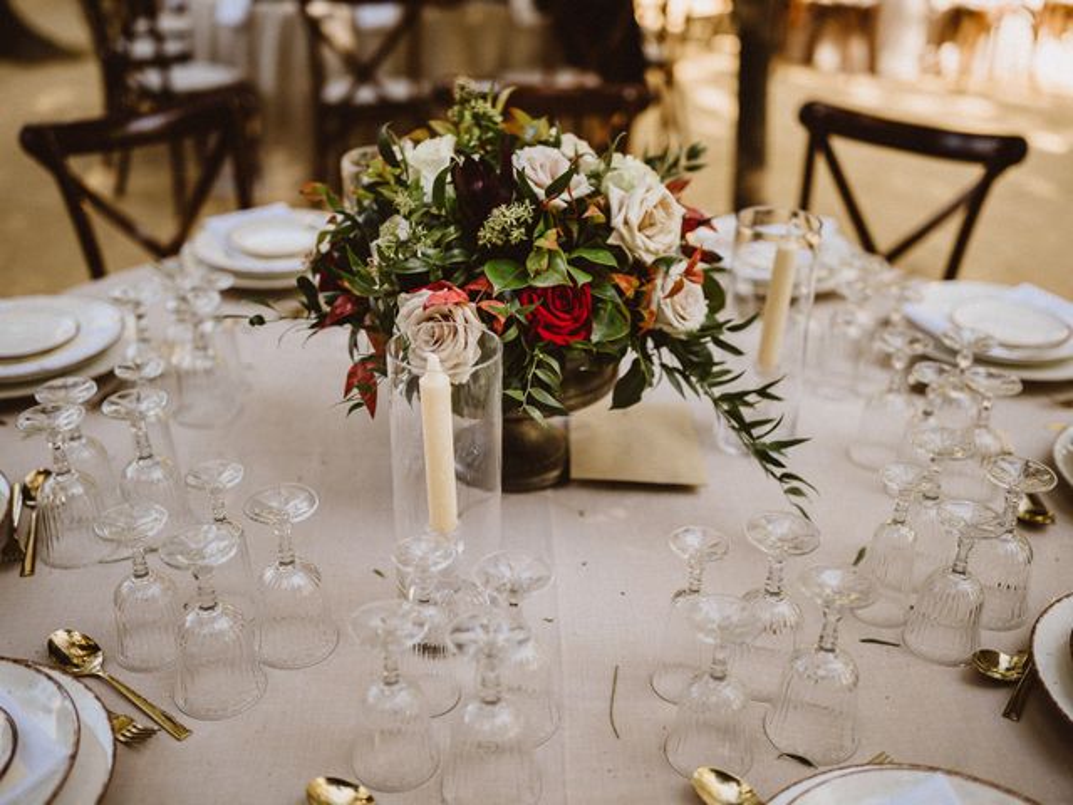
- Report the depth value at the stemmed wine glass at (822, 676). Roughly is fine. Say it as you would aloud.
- One hundred twenty-five centimetres.
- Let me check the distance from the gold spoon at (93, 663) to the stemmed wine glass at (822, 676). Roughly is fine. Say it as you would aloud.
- Sixty-two centimetres.
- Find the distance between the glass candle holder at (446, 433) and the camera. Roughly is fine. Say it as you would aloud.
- One hundred twenty-nine centimetres.
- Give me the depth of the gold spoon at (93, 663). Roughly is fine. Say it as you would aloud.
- One hundred thirty-two centimetres.
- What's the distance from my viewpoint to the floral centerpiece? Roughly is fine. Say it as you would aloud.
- One hundred thirty-nine centimetres.
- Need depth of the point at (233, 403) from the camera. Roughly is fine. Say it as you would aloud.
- One hundred seventy-two centimetres.
